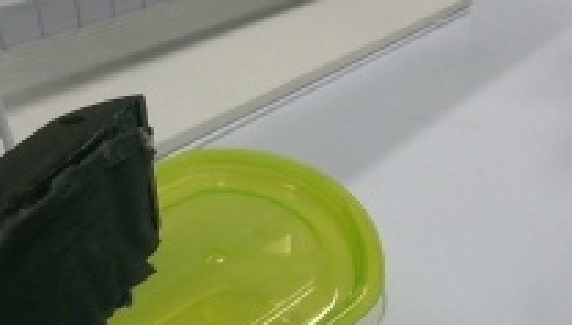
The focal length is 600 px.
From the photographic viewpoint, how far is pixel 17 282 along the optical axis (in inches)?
2.63

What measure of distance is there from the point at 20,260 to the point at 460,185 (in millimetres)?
283

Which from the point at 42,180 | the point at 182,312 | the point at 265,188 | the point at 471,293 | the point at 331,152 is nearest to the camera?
the point at 42,180

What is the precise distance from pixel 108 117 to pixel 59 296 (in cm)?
2.4

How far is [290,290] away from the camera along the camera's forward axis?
0.623ft

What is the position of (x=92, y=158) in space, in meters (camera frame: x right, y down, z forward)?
(-0.023, -0.001, 0.078)

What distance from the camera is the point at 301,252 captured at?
0.664ft

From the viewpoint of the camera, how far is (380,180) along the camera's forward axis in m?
0.326

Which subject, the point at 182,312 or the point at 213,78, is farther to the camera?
the point at 213,78

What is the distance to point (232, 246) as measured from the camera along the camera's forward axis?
0.205 meters

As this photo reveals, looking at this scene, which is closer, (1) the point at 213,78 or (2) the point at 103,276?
(2) the point at 103,276

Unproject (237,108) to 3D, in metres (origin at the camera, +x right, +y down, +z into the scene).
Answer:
(-0.027, -0.033, 0.366)

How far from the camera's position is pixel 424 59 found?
440mm

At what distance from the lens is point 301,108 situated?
15.16 inches

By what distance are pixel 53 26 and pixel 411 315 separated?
34.8cm

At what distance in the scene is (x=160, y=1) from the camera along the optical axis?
0.504 meters

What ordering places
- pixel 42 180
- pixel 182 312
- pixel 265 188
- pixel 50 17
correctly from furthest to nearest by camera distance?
pixel 50 17 → pixel 265 188 → pixel 182 312 → pixel 42 180

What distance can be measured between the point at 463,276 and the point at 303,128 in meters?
0.140

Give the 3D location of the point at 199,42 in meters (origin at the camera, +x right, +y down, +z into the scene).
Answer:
(-0.059, -0.084, 0.428)

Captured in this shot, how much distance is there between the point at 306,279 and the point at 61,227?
12.7 cm

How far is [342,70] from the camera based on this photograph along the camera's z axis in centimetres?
42.0

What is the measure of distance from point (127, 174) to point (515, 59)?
16.36 inches

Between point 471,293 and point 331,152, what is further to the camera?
point 331,152
